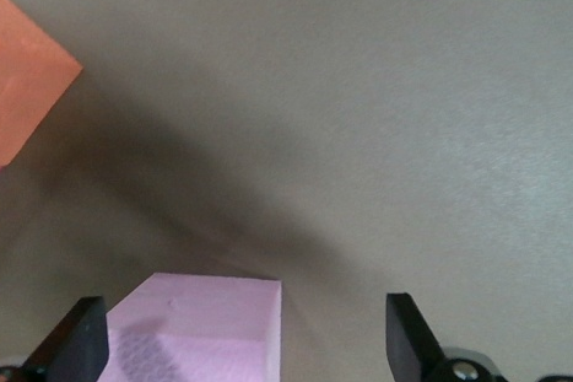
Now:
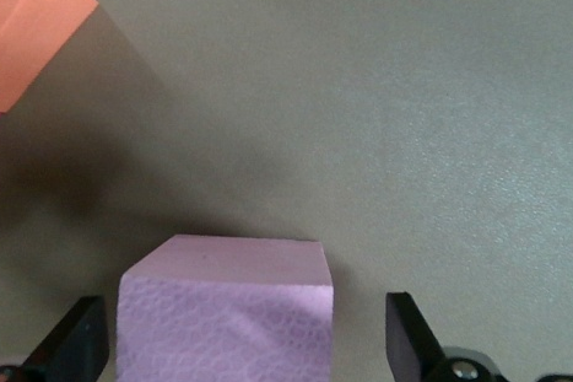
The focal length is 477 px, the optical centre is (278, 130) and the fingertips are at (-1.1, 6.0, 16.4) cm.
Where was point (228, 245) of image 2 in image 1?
[195, 286]
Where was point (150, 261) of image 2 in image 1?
[124, 307]
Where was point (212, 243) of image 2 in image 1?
[181, 285]
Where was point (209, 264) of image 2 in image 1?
[170, 312]
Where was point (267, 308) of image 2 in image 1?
[210, 358]
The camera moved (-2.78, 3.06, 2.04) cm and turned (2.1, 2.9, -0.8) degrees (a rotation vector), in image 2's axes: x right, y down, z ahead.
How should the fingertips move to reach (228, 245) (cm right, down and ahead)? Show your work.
Same point in image 1: (195, 286)
Lens distortion: small
With the camera's turn undone = (195, 286) rotated by (-2.1, -2.9, 0.8) degrees = (166, 306)
Parallax in x = 166 - 228 = -62 px
Pixels from centre = 166 - 278 = -112 px
Depth = (focal length * move right - pixels from centre * move ahead) / parallax = (477 * (-2.78) - (-112) * 2.04) / (-62) = (-1326.06 - (-228.48)) / (-62) = -1097.58 / (-62) = 17.7 cm
Right of the camera = (x - centre x) * depth / focal length = (228 - 278) * 17.7 / 477 = -1.9 cm
Down from the camera = (y - centre y) * depth / focal length = (245 - 130) * 17.7 / 477 = 4.3 cm
From the fingertips = (right, down, depth) - fingertips = (-1.9, 4.3, 17.7) - (-1.1, 6.0, 16.4) = (-0.8, -1.7, 1.3) cm
Is that point where the fingertips would close? no
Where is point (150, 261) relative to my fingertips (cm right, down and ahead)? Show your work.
Same point in image 1: (124, 307)
Lens distortion: small
With the camera's turn undone = (124, 307) rotated by (-2.1, -2.9, 0.8) degrees = (92, 328)
Parallax in y = 328 - 261 = 67 px
Pixels from centre = 328 - 130 = 198 px
Depth = (focal length * move down - pixels from centre * move ahead) / parallax = (477 * 3.06 - 198 * 2.04) / 67 = (1459.62 - 403.92) / 67 = 1055.7 / 67 = 15.8 cm
Right of the camera = (x - centre x) * depth / focal length = (150 - 278) * 15.8 / 477 = -4.2 cm
Down from the camera = (y - centre y) * depth / focal length = (261 - 130) * 15.8 / 477 = 4.3 cm
From the fingertips = (right, down, depth) - fingertips = (-4.2, 4.3, 15.8) - (-1.1, 6.0, 16.4) = (-3.1, -1.7, -0.6) cm
Is that point where the fingertips would close? maybe
